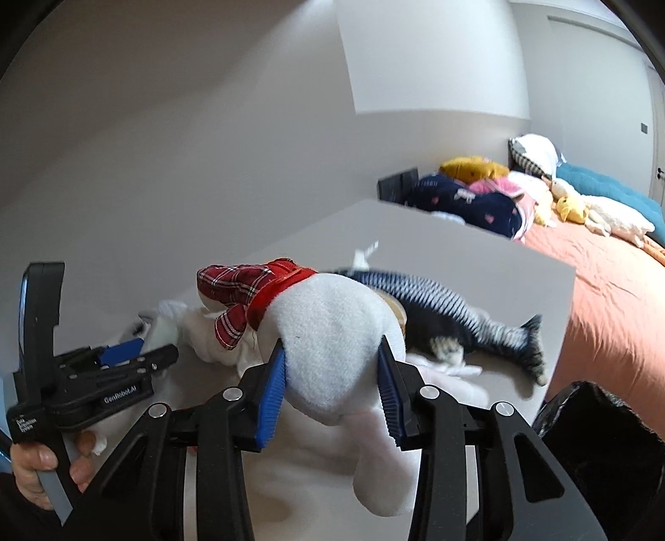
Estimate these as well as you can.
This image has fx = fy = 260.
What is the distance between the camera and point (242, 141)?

~0.394 m.

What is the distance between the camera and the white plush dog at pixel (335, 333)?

~0.119 m.

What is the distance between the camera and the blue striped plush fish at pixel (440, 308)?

~0.219 m.

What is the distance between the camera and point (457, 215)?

~0.538 m.

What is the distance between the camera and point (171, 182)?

~0.343 m.

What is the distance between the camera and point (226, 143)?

~0.378 m.

